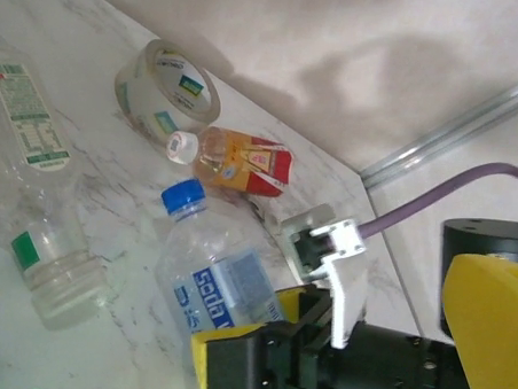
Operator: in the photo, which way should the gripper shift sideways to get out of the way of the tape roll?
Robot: right
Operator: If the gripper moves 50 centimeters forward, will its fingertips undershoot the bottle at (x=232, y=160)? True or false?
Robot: false
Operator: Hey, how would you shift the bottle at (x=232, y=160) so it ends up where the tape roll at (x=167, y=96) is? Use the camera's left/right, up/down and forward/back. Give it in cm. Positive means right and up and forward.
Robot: -5.9, +5.8, -1.4
